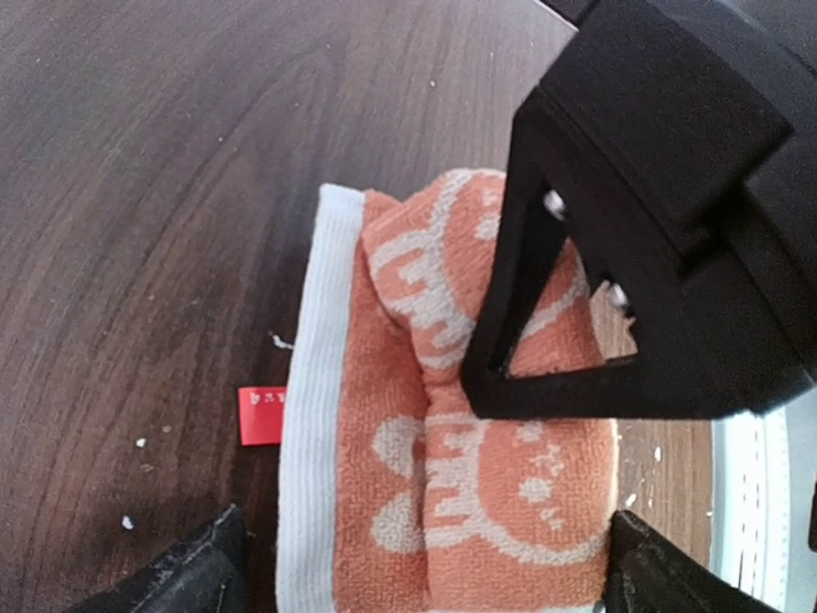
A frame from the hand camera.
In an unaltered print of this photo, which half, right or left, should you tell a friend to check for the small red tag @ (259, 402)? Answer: left
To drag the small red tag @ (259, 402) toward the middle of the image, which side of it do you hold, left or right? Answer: right
